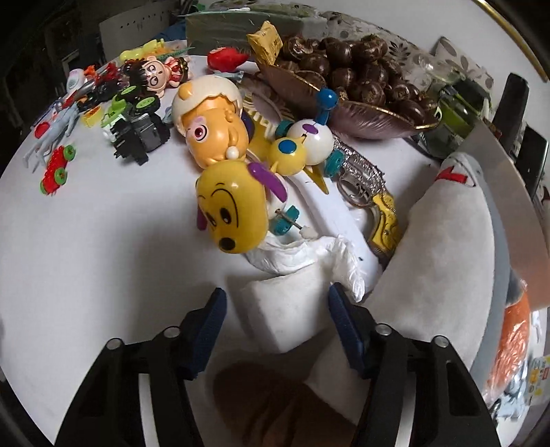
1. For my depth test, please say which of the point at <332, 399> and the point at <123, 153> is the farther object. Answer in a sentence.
Between the point at <123, 153> and the point at <332, 399>, the one that lies farther from the camera is the point at <123, 153>.
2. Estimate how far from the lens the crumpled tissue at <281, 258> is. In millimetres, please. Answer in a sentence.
The camera is separated from the crumpled tissue at <281, 258> by 111 mm.
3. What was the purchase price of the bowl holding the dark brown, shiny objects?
The purchase price of the bowl cannot be determined from the photograph.
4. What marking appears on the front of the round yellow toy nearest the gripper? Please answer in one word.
Face
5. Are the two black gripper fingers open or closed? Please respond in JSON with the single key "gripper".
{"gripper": "open"}
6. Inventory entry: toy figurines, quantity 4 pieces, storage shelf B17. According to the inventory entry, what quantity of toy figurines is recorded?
The inventory entry records a quantity of 4 pieces.
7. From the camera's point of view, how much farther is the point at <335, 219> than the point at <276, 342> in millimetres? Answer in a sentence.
The front-to-back separation from the point at <276, 342> back to the point at <335, 219> is 38 mm.
